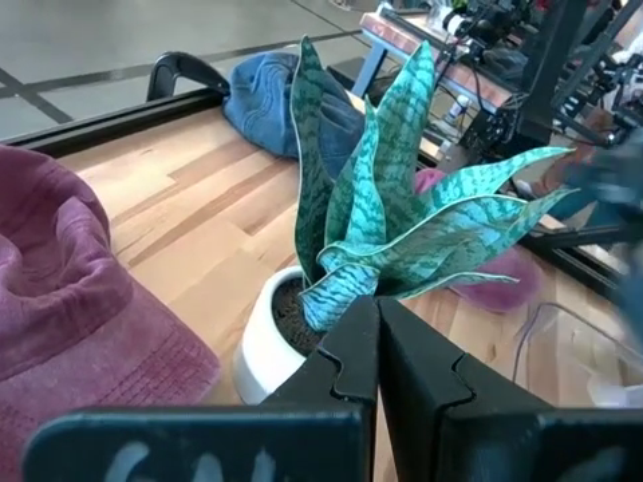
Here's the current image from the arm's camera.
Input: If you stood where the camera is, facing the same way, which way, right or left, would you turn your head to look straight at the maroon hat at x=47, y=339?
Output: Left.
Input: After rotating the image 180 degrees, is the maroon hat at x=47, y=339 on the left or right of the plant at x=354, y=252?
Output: Right.
